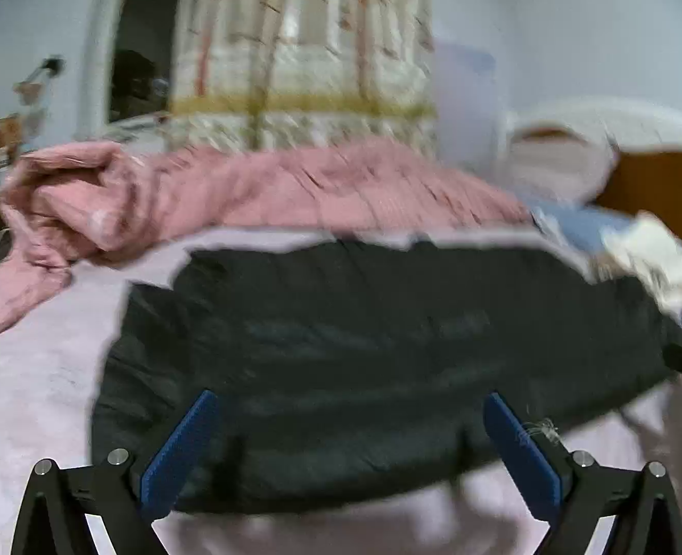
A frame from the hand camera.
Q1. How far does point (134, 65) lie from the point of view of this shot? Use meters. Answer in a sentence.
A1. From the lens, point (134, 65) is about 1.129 m away.

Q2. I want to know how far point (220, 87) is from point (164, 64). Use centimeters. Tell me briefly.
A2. Straight-line distance, point (220, 87) to point (164, 64): 58.8 cm.

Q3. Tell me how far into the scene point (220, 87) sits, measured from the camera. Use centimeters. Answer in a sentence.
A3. Seen from the camera, point (220, 87) lies at a depth of 102.3 cm.

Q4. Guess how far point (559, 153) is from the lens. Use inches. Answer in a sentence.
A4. In this image, the depth of point (559, 153) is roughly 37.7 in.

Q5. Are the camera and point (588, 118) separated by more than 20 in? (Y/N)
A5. Y

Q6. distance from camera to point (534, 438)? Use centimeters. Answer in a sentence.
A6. The camera sees point (534, 438) at a depth of 7.0 cm.

